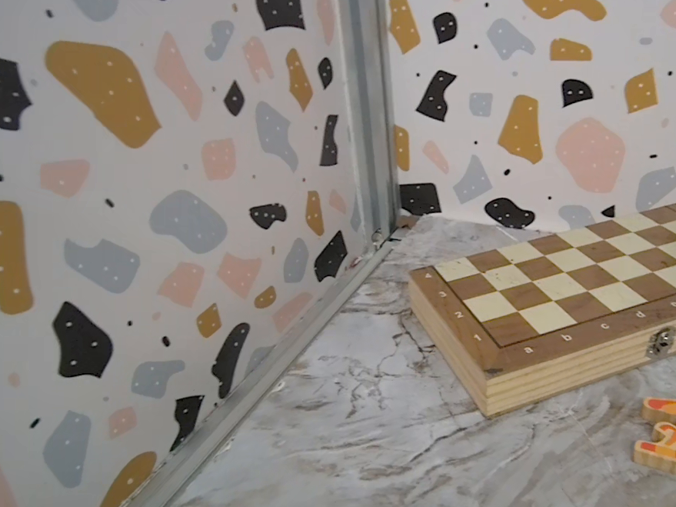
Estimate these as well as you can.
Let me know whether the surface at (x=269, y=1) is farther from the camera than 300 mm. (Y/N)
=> Y
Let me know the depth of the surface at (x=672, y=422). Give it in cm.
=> Close to 24.2 cm.
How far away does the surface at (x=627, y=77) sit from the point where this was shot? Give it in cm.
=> Looks like 40.3 cm.
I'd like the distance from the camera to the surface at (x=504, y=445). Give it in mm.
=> About 253 mm.
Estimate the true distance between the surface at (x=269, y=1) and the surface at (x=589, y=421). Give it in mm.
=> The distance is about 352 mm.
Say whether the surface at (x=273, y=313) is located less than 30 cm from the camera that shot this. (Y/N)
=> N
